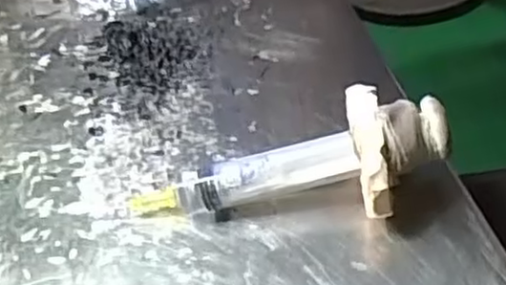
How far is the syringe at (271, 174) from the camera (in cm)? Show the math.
Edge pixels: (130, 207), (445, 112)
True size ≈ 11.6 cm
Size in pixels = √((445 - 130)² + (207 - 112)²) = 329 px
Focal length ≈ 680 px
Distance = focal length · true size / size in pixels = 680 · 11.6 / 329 = 24.0 cm
